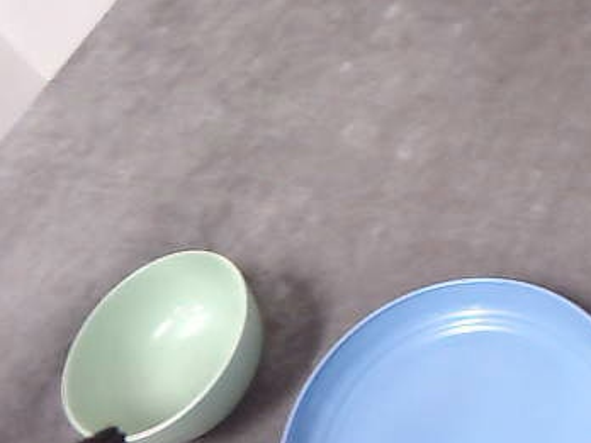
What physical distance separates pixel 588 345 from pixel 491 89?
0.818 feet

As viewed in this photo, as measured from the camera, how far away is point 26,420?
602 mm

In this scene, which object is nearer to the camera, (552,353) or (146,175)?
(552,353)

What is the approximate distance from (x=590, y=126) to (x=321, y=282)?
21.2 cm

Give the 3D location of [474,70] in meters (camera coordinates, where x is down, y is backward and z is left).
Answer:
(-0.118, -0.591, -0.139)

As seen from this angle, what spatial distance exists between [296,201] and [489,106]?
165 mm

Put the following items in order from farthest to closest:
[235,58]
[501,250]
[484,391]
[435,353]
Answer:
[235,58] > [501,250] > [435,353] > [484,391]

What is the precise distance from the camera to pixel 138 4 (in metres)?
0.968

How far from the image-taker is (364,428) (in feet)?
1.419

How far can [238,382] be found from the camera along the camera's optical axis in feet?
1.564

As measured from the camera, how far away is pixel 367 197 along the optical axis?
0.564m

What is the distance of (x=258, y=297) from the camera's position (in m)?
0.558

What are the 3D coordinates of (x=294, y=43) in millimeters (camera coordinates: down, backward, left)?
(-169, -746, 0)

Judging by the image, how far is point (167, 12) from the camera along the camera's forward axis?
91.6 centimetres

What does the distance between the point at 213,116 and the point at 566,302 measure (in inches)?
16.95

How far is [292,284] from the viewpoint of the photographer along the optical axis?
0.548 m

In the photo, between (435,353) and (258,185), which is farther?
(258,185)
